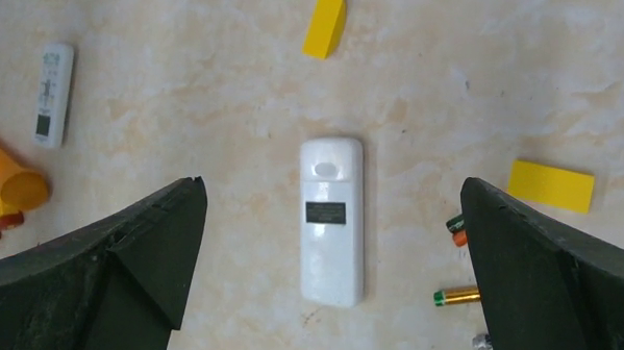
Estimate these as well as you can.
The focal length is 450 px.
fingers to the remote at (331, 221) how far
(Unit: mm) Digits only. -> 216
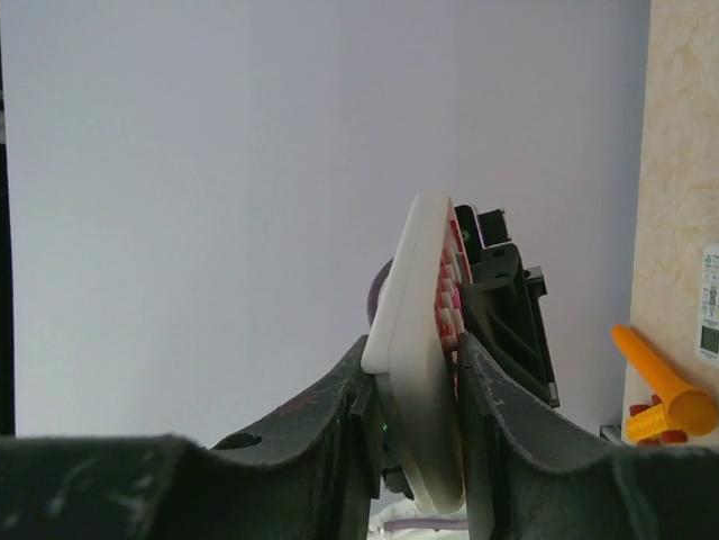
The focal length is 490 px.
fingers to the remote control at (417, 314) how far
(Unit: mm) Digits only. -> 24
